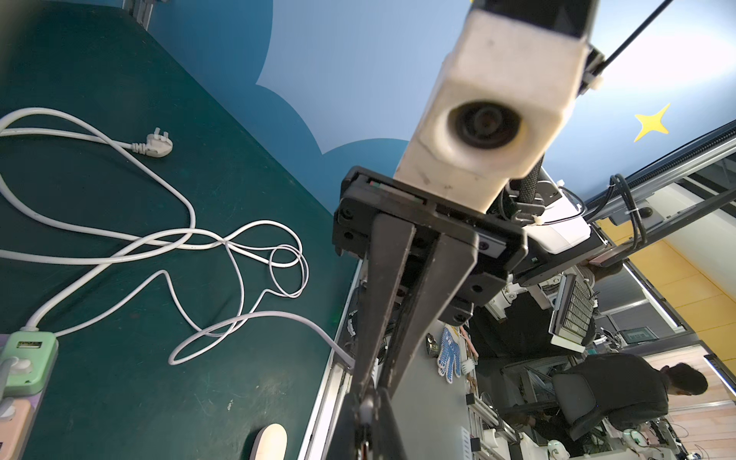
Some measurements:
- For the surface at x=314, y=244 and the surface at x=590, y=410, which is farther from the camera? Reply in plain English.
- The farther one is the surface at x=590, y=410.
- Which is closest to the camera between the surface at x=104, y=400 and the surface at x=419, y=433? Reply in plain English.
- The surface at x=104, y=400 is nearer the lens.
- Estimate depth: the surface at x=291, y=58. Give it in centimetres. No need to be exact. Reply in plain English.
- 55 cm from the camera.
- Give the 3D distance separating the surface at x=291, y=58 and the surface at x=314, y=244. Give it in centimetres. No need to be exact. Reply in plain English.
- That's roughly 38 cm.
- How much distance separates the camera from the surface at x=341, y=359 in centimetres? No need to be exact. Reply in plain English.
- I'd say 51 cm.
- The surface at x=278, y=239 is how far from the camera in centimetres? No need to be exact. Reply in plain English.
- It's roughly 53 cm from the lens.
